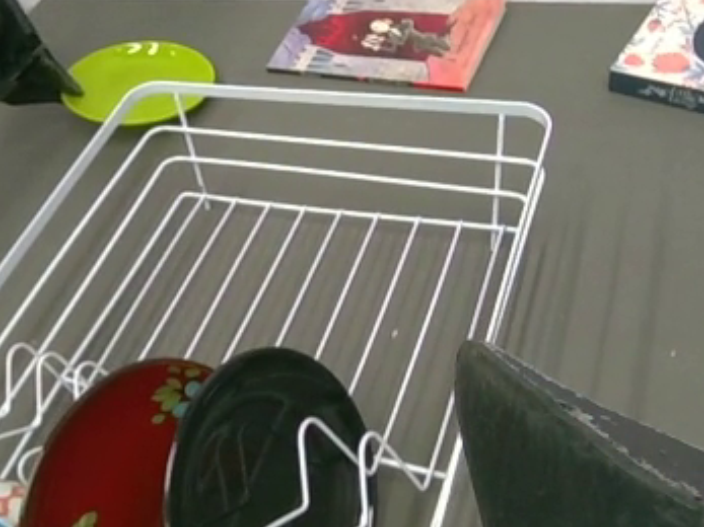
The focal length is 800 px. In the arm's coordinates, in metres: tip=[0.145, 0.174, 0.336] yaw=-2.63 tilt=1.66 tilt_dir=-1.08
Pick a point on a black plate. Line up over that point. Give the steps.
Black plate: pixel (232, 467)
Spot straight below the gripper: below the picture
Offset right in the picture ≈ -0.054 m
Offset up in the picture ≈ 0.107 m
Picture right, in the arm's axes = (cos(yaw), sin(yaw)) = (cos(-2.63), sin(-2.63)) = (-0.872, -0.490)
Picture up, in the arm's axes = (-sin(yaw), cos(yaw)) = (0.490, -0.872)
Move = offset right · picture right + offset up · picture up = -0.054 · (-0.872, -0.490) + 0.107 · (0.490, -0.872) = (0.100, -0.067) m
Target = tip + move = (0.145, 0.174) + (0.100, -0.067) = (0.245, 0.107) m
Length of the move = √(0.100² + (-0.067)²) = 0.120 m
Already lined up (within 0.02 m)? 0.120 ≥ 0.02, so no
